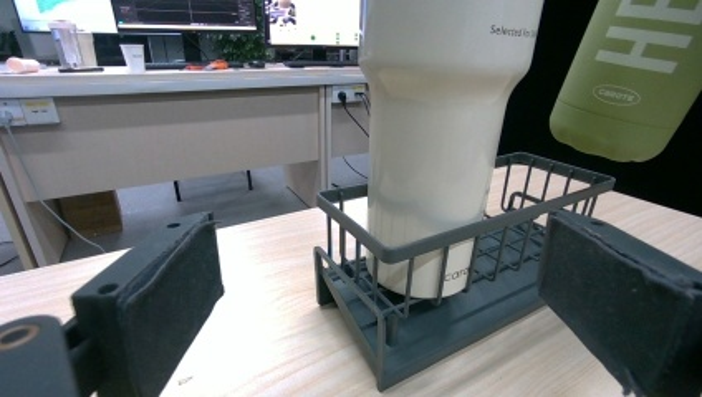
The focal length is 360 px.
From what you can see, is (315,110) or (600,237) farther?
(315,110)

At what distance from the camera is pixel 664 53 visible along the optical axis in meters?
0.192

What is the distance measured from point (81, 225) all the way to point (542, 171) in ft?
6.137

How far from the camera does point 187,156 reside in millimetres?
1426

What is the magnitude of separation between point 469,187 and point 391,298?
10.7 cm

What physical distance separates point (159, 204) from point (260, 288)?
193.9cm

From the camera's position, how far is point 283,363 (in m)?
0.243

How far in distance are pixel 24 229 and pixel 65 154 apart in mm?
314

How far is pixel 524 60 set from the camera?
18.0 cm

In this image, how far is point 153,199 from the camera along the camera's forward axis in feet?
6.739

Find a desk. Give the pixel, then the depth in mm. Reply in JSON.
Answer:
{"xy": [166, 106], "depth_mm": 1318}

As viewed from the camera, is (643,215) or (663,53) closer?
(663,53)

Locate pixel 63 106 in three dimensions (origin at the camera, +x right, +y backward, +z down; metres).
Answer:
(-0.943, -1.174, -0.300)

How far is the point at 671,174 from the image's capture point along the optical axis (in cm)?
79.3

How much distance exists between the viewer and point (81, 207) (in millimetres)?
1609

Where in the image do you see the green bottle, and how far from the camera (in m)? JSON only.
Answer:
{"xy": [631, 76], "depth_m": 0.202}

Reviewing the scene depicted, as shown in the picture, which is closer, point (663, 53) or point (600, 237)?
point (600, 237)

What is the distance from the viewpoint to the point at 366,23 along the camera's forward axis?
188mm

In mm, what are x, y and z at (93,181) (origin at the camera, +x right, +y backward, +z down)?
(-935, -1301, -60)

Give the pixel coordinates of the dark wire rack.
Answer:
[462,240]
